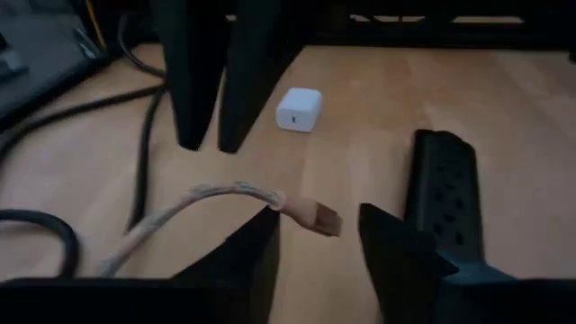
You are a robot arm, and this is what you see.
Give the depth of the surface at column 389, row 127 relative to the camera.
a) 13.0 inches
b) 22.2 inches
a) 13.0 inches
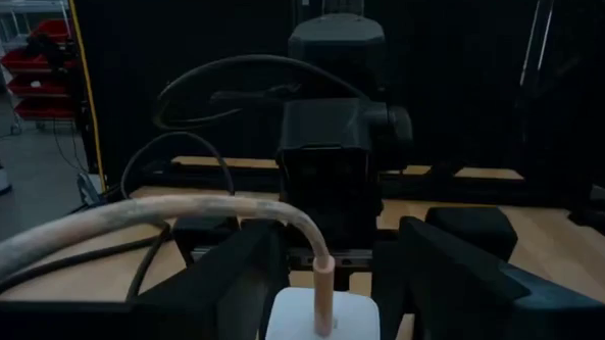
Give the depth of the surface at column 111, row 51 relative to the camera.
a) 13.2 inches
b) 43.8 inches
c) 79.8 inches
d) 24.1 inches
b) 43.8 inches
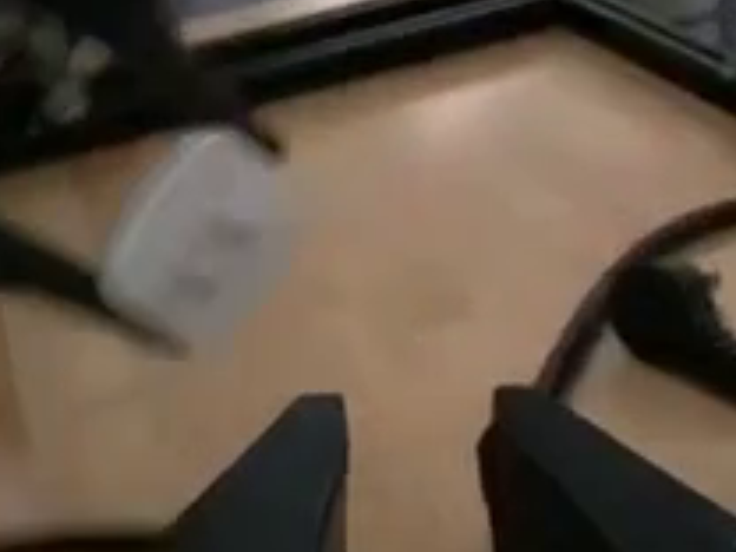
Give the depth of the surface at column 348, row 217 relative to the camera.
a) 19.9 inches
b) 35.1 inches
a) 19.9 inches
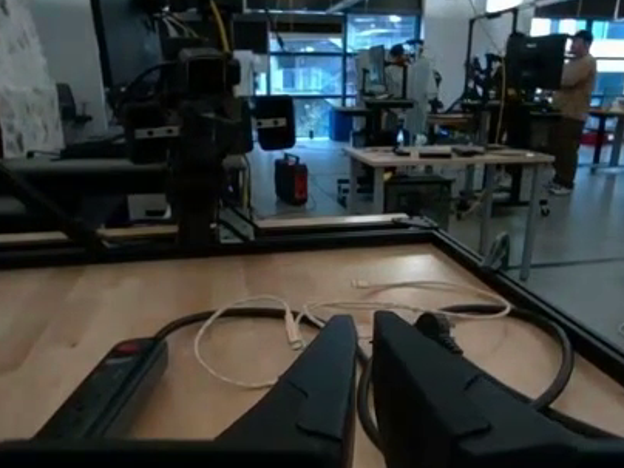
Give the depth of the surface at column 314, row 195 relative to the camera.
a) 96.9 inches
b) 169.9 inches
b) 169.9 inches
